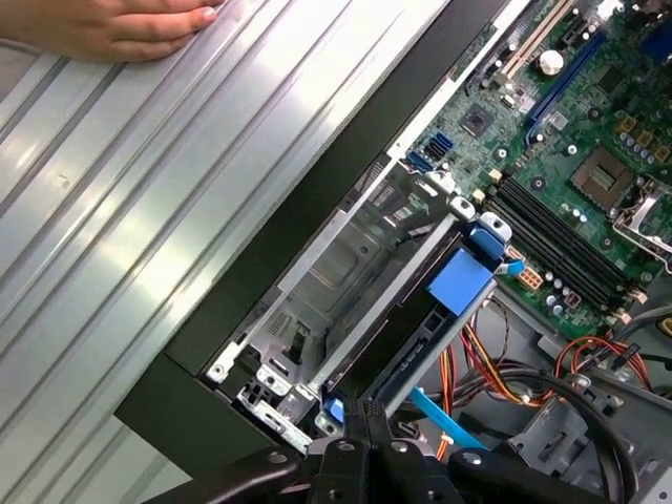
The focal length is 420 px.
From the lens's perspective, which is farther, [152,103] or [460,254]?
[152,103]

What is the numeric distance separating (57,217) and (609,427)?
0.443 meters

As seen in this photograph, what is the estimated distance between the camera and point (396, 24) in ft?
1.165

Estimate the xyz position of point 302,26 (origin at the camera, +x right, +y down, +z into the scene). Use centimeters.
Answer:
(-2.8, -19.8, 35.3)

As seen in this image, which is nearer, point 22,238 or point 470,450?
point 470,450

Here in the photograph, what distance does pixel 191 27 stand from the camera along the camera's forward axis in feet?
1.114

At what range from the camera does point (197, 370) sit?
0.585ft

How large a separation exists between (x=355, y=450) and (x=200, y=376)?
0.331 feet

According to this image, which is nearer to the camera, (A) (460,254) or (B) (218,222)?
(A) (460,254)

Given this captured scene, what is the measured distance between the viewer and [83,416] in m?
0.352

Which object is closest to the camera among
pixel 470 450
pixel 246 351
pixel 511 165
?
pixel 470 450

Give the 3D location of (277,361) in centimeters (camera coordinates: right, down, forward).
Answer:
(-3.0, 5.3, 21.3)

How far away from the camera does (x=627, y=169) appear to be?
33.8 cm

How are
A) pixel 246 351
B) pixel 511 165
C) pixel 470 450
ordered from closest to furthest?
pixel 470 450, pixel 246 351, pixel 511 165

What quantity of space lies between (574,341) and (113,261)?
38.4 cm

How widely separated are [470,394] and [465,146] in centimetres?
19.3

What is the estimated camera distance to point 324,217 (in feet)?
0.589

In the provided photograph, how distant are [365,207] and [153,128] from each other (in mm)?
192

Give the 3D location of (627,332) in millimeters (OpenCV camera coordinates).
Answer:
(234, 60, 330)

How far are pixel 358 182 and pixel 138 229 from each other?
0.245 meters

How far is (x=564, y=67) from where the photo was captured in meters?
0.338

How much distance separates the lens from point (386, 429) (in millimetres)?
123

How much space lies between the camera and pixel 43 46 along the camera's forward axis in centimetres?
34.0
